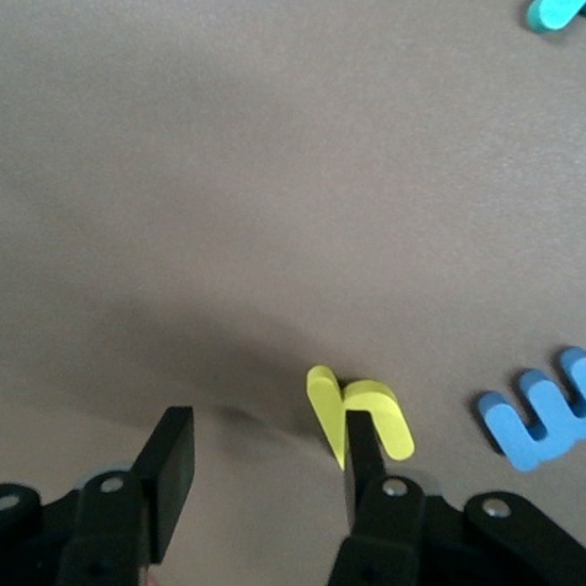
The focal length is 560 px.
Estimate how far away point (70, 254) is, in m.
0.166
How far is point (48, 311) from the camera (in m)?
0.170
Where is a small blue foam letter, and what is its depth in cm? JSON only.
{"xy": [564, 425], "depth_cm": 16.1}
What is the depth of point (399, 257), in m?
0.162
